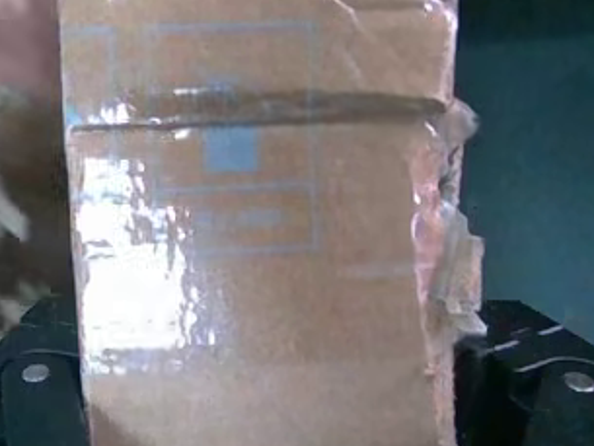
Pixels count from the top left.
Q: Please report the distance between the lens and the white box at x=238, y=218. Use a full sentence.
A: There isn't a white box in this view.
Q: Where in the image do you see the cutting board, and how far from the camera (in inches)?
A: I don't see a cutting board.
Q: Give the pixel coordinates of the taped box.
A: x=259, y=158
